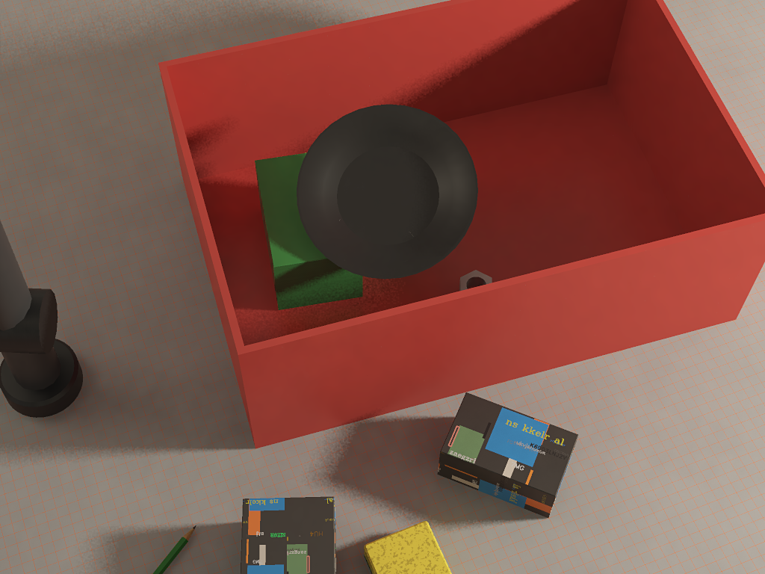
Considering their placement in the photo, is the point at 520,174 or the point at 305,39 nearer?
the point at 305,39

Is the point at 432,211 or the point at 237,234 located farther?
the point at 237,234

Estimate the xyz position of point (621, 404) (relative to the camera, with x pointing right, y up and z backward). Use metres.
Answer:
(0.279, -0.137, -1.428)

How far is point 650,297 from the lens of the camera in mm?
1371

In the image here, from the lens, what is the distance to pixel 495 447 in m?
1.329

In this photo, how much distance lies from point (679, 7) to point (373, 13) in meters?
0.442

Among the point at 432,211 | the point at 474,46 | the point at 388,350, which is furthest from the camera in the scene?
the point at 474,46

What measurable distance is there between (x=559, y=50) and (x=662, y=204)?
0.240 m

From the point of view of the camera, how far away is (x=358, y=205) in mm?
1433

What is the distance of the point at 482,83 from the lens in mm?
1603

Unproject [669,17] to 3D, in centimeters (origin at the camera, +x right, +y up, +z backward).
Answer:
(34.1, 32.0, -145.5)

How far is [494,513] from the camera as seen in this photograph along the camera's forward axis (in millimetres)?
1355

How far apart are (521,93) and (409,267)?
37.7cm

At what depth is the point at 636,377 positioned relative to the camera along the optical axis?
1.447m

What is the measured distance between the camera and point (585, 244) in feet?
5.066

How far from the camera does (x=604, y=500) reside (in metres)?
1.364

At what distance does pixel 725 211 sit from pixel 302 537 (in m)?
0.615

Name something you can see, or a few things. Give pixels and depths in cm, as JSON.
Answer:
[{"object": "plate", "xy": [387, 191], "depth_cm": 143.4}]
